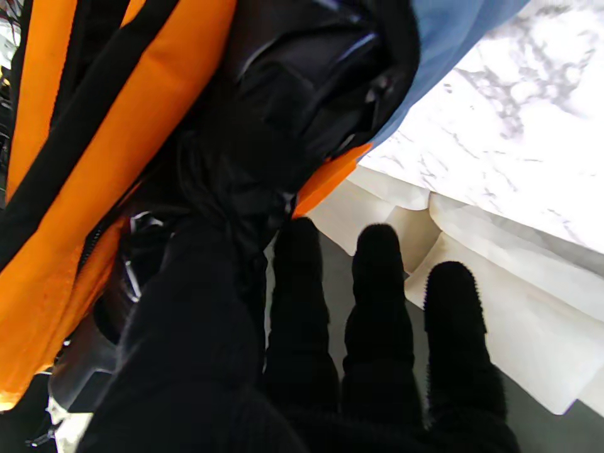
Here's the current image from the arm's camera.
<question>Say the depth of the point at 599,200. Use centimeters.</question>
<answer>26.0cm</answer>
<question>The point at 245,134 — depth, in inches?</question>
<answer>3.3in</answer>
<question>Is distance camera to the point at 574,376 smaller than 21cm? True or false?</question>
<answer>false</answer>
